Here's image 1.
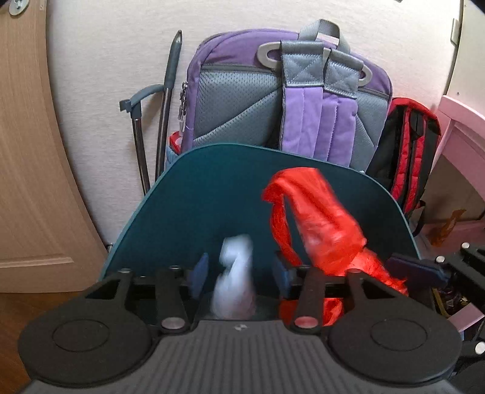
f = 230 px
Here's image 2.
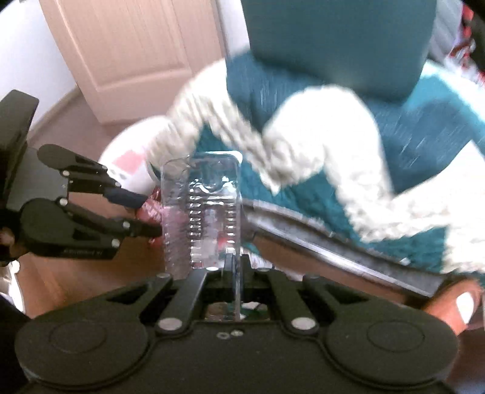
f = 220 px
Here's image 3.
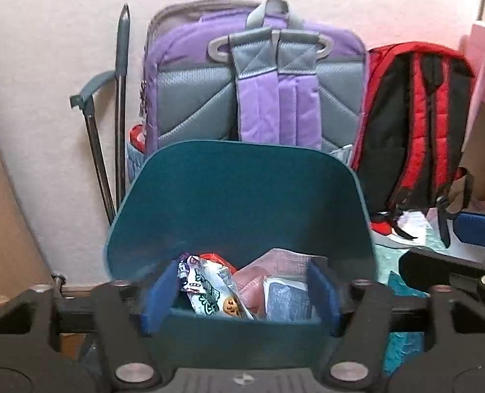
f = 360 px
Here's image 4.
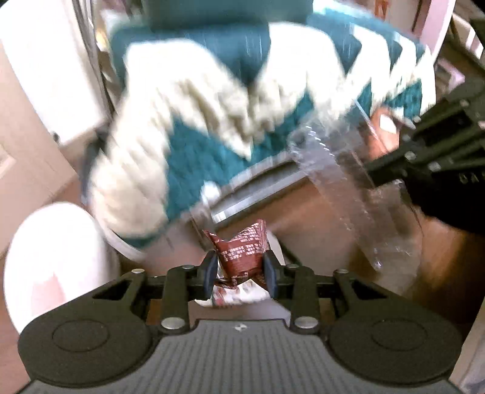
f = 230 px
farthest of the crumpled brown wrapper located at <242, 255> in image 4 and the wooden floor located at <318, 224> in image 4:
wooden floor
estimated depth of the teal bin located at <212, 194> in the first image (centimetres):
25.7
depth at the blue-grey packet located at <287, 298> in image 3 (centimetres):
40.9
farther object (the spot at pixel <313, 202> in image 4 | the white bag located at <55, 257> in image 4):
spot at pixel <313, 202> in image 4
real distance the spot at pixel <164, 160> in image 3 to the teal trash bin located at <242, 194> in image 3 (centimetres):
10.9
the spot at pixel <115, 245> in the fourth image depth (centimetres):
17.8
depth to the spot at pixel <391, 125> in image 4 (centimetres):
44.7
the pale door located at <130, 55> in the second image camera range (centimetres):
63.2
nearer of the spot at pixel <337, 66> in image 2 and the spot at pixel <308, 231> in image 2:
spot at pixel <337, 66> in image 2
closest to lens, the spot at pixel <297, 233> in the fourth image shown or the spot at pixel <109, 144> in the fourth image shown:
spot at pixel <109, 144> in the fourth image shown
